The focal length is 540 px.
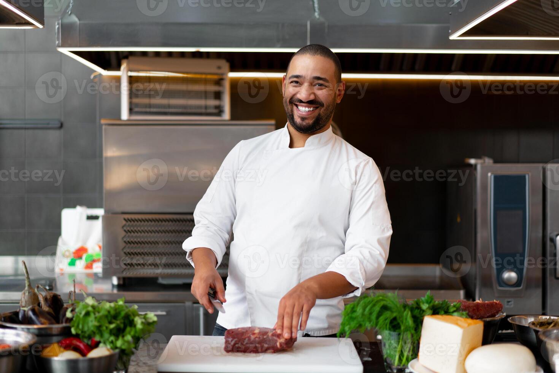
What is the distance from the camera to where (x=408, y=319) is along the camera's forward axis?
4.20 ft

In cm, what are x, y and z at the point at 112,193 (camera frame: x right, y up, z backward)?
(-87, -3, -282)

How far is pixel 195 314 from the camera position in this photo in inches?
105

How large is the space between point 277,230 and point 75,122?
6.77 ft

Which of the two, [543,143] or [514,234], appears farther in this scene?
[543,143]

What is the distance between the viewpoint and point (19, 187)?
334 centimetres

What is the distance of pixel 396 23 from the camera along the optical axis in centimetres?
253

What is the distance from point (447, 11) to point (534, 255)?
4.24 ft

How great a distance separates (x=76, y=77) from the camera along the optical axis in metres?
3.32

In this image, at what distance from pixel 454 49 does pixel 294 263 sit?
4.63ft

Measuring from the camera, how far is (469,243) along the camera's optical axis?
2.86 meters

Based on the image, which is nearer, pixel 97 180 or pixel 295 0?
pixel 295 0

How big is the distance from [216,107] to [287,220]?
1.32 meters

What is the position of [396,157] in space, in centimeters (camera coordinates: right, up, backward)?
(72, 18, -334)

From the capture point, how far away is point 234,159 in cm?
193

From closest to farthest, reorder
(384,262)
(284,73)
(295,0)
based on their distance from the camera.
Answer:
(384,262) < (295,0) < (284,73)

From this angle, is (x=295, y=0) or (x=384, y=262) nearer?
(x=384, y=262)

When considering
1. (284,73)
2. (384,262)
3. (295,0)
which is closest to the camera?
(384,262)

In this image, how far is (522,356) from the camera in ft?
3.97

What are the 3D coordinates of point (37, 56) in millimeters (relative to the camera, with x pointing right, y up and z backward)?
(-1477, 791, -3314)

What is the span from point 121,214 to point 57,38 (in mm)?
913

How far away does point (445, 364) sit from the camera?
1.25 metres

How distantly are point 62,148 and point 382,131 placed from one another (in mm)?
1976
